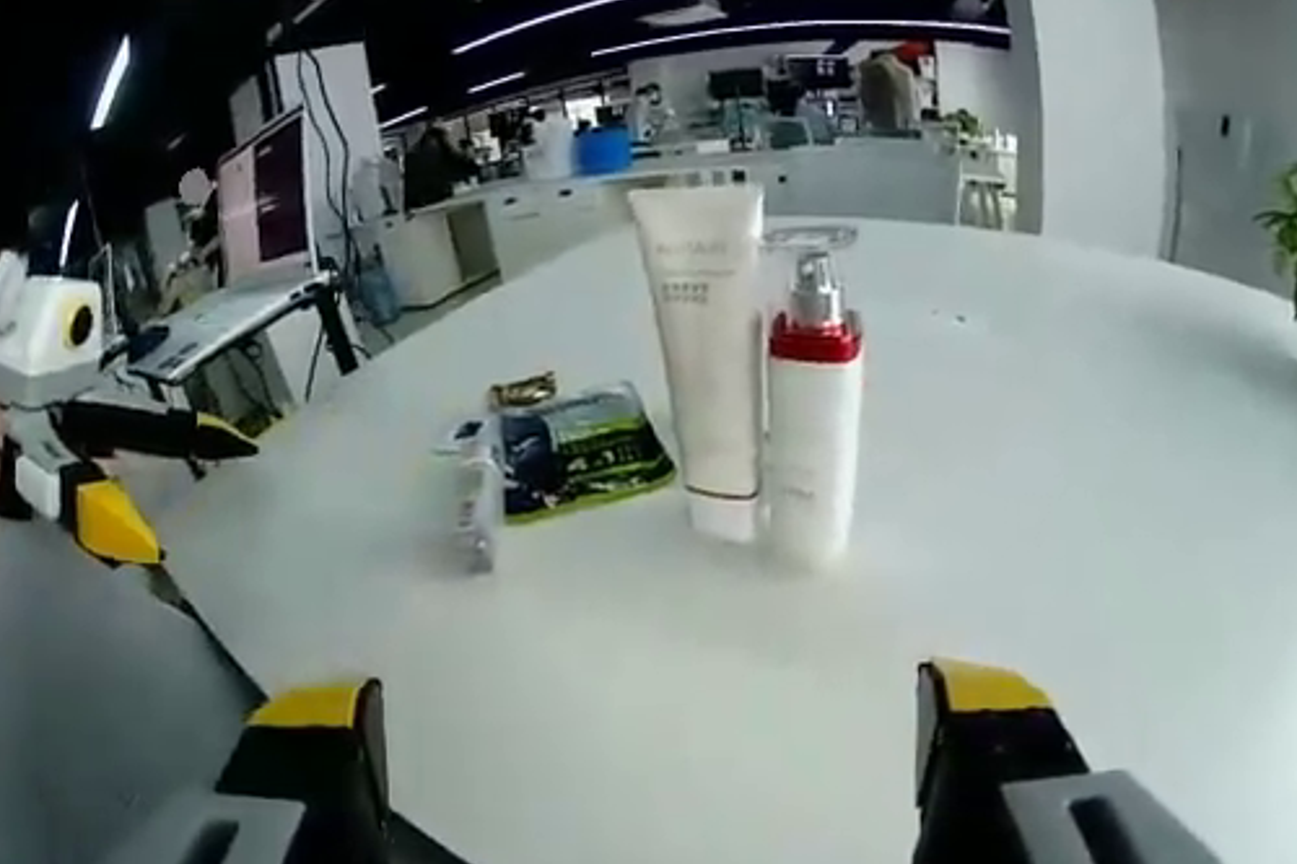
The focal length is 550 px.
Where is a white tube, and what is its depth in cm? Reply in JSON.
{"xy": [699, 356], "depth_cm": 24.7}
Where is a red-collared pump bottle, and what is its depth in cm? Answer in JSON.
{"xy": [813, 434], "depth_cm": 22.8}
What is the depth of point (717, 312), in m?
0.234
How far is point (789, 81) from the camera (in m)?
4.008
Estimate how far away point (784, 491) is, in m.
0.253
